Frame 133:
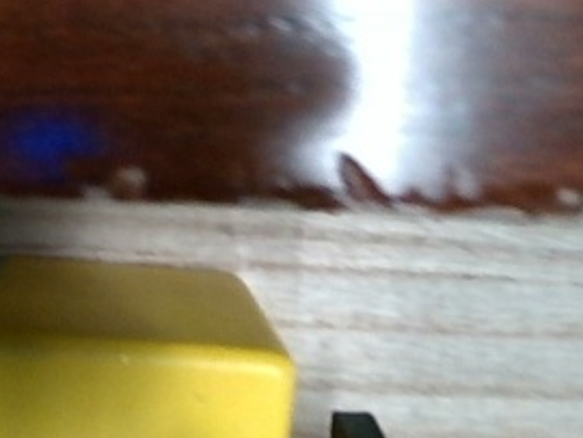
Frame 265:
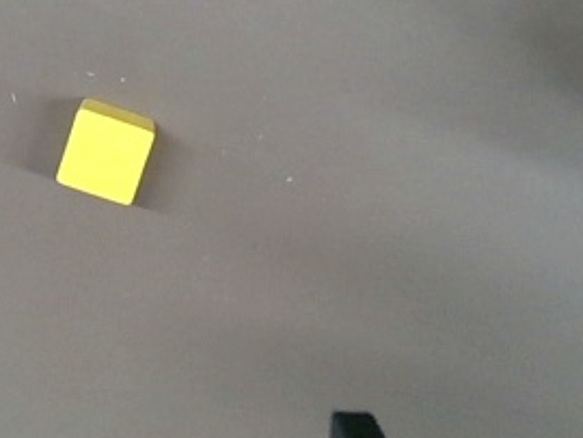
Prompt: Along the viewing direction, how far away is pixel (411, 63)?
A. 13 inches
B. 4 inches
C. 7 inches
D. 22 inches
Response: D.

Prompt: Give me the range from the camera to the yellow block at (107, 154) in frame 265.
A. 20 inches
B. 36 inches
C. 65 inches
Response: A.

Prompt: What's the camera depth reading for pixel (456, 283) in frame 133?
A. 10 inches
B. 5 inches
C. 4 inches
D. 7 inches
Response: D.

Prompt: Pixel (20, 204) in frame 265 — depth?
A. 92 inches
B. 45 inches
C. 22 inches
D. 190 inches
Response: C.

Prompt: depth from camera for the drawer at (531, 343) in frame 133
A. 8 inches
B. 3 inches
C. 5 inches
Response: A.

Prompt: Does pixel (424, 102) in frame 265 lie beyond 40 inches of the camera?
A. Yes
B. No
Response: B.

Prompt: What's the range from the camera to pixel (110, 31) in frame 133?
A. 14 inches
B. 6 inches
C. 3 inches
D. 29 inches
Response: C.

